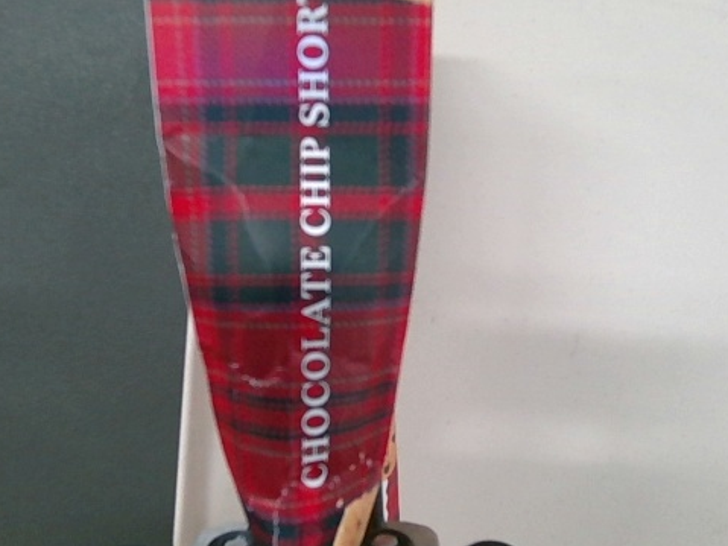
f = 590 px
Find the depth of point column 380, row 104. Answer in a sentence.
Its depth is about 7.6 cm.

In the actual world, point column 90, row 411 is how far from point column 380, row 104? Tell me briefly.
Roughly 20.0 cm in a straight line.

depth from camera for point column 114, row 19
Tell me briefly.
21.3 cm, roughly.

